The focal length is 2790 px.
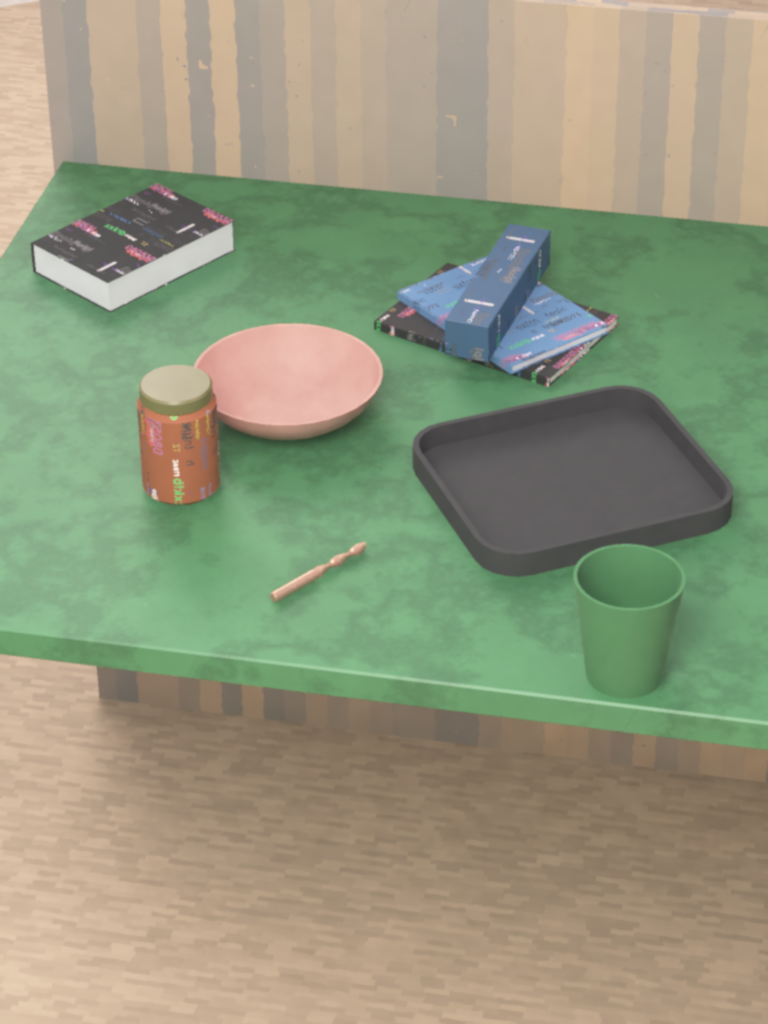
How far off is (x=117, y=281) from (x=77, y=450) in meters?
0.265

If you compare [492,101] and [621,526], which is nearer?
[621,526]

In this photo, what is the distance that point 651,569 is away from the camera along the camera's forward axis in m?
2.317

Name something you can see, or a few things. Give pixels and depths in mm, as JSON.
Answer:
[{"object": "tray", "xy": [570, 479], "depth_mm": 2570}]

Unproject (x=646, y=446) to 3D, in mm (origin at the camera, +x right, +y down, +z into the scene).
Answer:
(246, -61, 2614)

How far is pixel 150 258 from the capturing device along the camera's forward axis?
2.848 m

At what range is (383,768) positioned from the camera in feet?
11.224

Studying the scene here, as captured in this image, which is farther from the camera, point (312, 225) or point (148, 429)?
point (312, 225)

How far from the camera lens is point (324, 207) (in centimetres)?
300.6

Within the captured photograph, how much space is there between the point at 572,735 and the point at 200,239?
0.874 metres

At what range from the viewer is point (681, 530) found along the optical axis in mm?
2489

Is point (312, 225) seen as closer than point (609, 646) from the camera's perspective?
No

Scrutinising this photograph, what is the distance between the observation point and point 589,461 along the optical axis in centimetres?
259.5

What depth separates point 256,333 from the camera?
8.906 feet

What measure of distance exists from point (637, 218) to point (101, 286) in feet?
1.920

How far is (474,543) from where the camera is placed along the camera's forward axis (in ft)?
8.083

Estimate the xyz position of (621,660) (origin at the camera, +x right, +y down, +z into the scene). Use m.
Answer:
(0.194, 0.122, 2.281)

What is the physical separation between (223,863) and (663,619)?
1.150 meters
